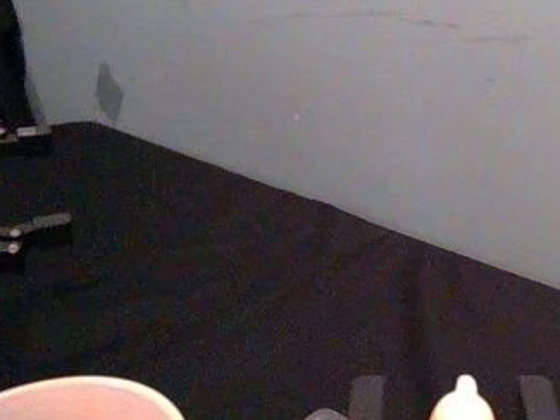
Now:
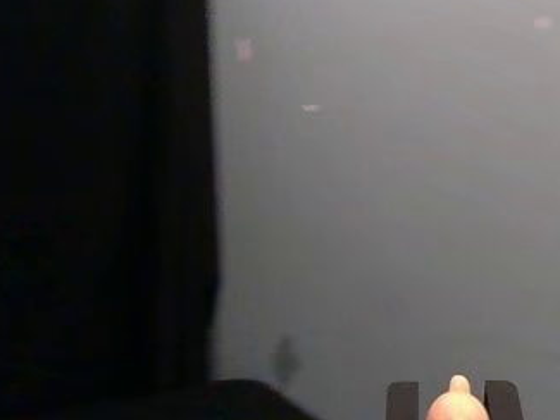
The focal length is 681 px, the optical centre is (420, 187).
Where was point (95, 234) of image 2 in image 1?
out of view
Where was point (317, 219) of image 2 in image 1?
out of view
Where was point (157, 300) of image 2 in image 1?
out of view
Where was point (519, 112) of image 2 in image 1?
out of view
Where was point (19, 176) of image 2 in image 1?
out of view
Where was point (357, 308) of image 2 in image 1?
[165, 13]
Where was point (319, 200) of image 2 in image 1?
out of view
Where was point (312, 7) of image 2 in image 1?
out of view
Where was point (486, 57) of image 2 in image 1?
out of view
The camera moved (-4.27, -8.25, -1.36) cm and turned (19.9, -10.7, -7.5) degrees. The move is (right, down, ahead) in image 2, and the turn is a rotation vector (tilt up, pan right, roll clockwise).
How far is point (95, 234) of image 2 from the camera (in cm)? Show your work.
Match in image 1: out of view, so can't triangulate
Estimated depth ≈ 95.6 cm
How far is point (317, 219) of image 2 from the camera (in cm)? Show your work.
Match in image 1: out of view, so can't triangulate
Estimated depth ≈ 79.0 cm
